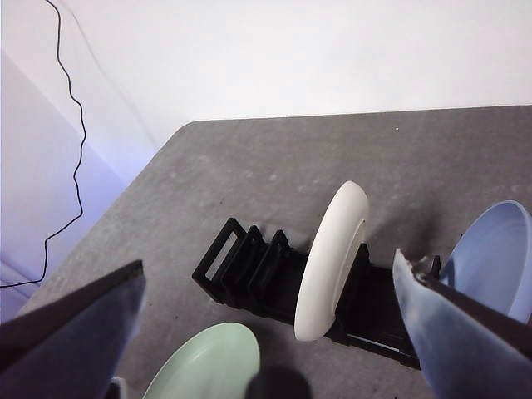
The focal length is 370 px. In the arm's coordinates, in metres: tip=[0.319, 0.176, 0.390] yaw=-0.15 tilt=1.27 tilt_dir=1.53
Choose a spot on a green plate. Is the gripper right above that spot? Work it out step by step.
Green plate: at (208, 366)
Where the gripper would land: below the picture
Error right in the picture ≈ 0.006 m
Error up in the picture ≈ -0.057 m (as if seen from straight overhead; perspective puts the point's pixel above the landing spot)
Picture right, in the arm's axes = (cos(yaw), sin(yaw)) = (cos(-0.15), sin(-0.15)) = (0.989, -0.149)
Picture up, in the arm's axes = (-sin(yaw), cos(yaw)) = (0.149, 0.989)
Move = error right · picture right + error up · picture up = 0.006 · (0.989, -0.149) + (-0.057) · (0.149, 0.989) = (-0.003, -0.057) m
Target = tip + move = (0.319, 0.176) + (-0.003, -0.057) = (0.316, 0.119) m
Distance to move = √((-0.003)² + (-0.057)²) = 0.057 m
Lined up (within 0.02 m)? 0.057 ≥ 0.02, so no
